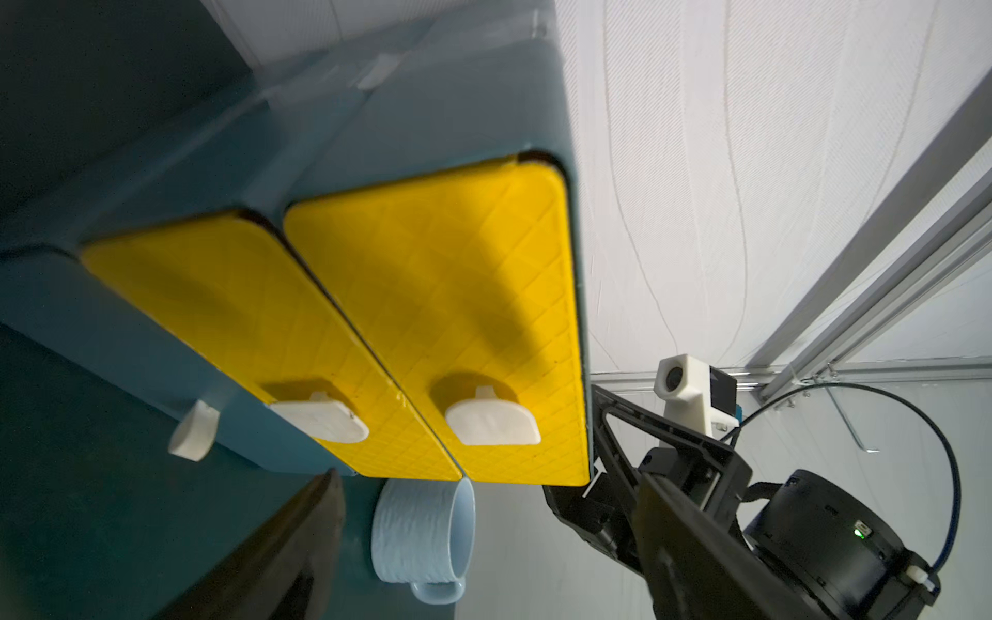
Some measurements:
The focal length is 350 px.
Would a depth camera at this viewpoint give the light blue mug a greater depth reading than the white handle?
Yes.
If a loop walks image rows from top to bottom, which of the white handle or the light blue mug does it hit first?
The white handle.
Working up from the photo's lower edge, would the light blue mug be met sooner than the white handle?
Yes.
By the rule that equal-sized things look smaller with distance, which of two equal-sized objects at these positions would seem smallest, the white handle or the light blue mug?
The light blue mug.
